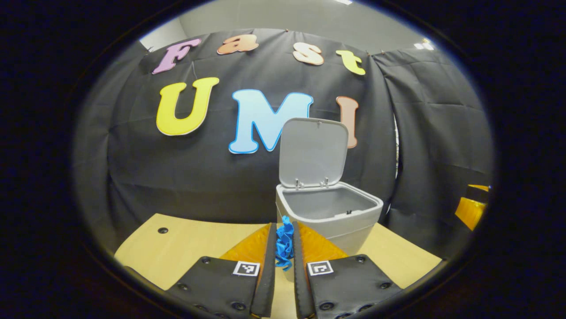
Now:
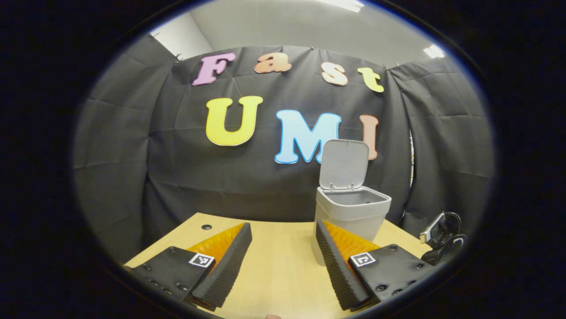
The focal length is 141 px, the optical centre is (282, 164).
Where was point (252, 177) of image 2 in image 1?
[205, 172]
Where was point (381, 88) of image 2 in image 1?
[362, 71]
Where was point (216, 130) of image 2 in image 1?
[166, 118]
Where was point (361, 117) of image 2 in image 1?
[338, 98]
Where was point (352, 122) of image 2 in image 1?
[326, 104]
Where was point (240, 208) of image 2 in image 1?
[196, 208]
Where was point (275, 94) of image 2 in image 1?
[235, 74]
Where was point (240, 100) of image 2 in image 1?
[194, 83]
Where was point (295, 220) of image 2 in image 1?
[257, 222]
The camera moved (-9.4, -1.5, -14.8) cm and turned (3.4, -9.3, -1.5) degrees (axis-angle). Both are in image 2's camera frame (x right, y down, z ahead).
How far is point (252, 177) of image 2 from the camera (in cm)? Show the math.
Same point in image 1: (205, 172)
Lens distortion: too large to triangulate
Depth ~ 78.8 cm
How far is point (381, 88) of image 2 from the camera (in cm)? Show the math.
Same point in image 1: (362, 71)
Lens distortion: too large to triangulate
Depth ~ 83.0 cm
